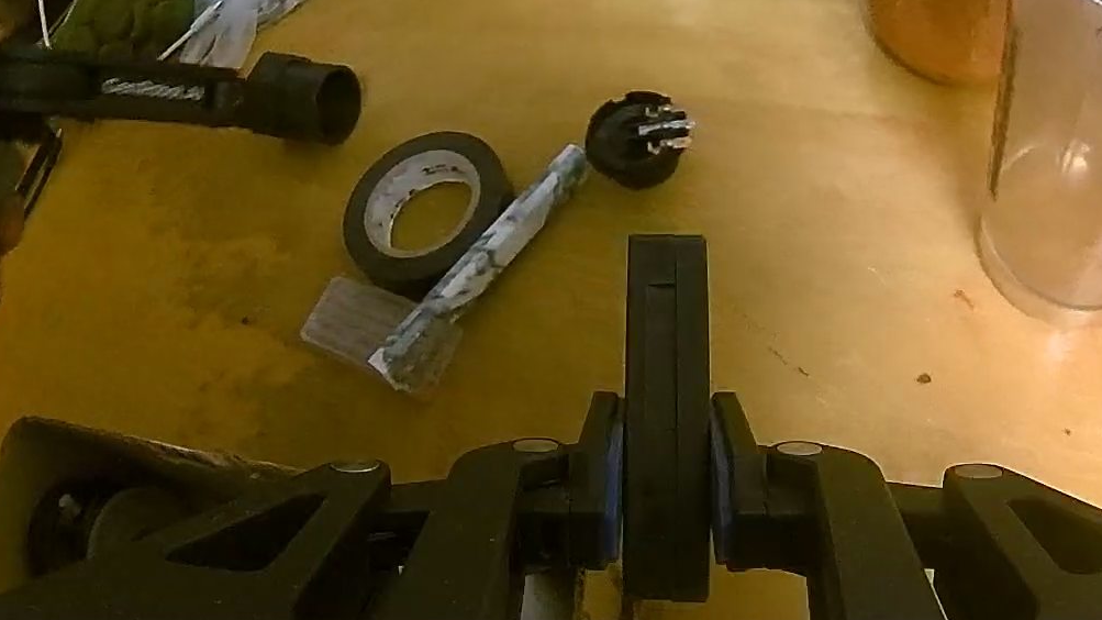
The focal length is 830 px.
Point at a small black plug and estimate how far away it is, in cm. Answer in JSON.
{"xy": [635, 136], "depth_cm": 32.4}
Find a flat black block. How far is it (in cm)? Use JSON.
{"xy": [665, 332], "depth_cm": 13.1}
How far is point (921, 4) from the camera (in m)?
0.303
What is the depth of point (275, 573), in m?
0.064
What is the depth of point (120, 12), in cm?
43.9
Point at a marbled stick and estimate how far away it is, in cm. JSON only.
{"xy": [487, 261], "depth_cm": 30.3}
